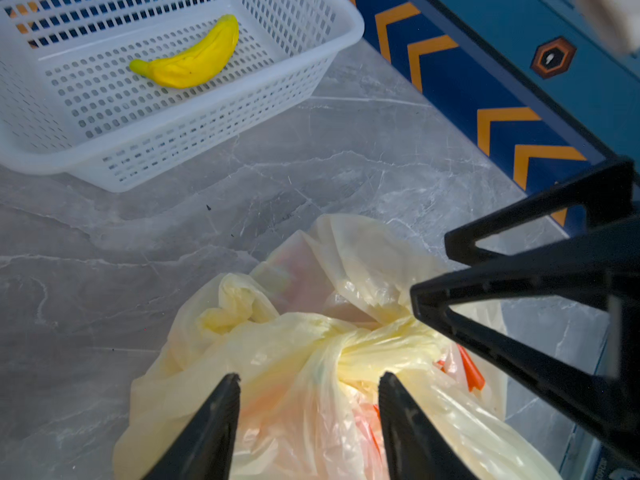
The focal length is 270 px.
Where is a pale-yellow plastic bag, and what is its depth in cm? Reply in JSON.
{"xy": [310, 325], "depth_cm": 14.2}
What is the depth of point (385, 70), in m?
0.445
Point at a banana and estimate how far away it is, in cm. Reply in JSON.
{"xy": [185, 71], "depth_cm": 31.6}
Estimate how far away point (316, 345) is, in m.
0.139
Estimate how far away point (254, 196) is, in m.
0.315
